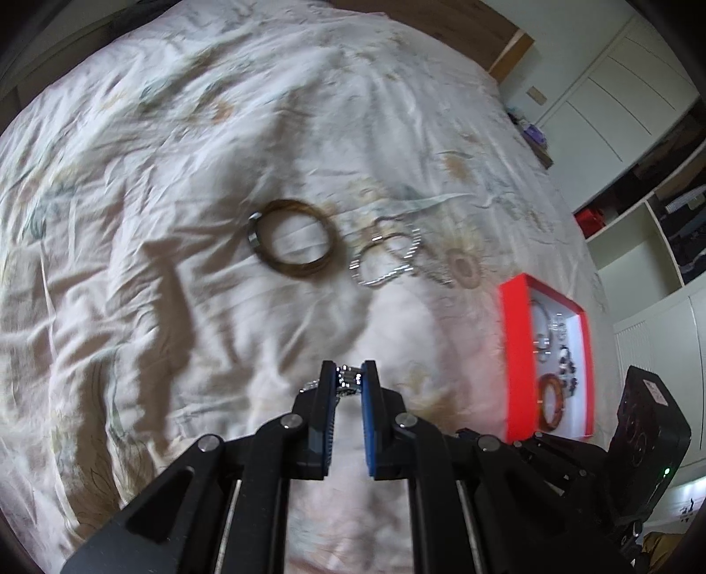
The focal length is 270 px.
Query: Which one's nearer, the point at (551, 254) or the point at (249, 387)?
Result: point at (249, 387)
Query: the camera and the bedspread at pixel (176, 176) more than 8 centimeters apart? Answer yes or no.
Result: yes
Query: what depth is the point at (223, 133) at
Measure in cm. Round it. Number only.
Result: 22
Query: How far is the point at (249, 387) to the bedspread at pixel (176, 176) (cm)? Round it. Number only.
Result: 19
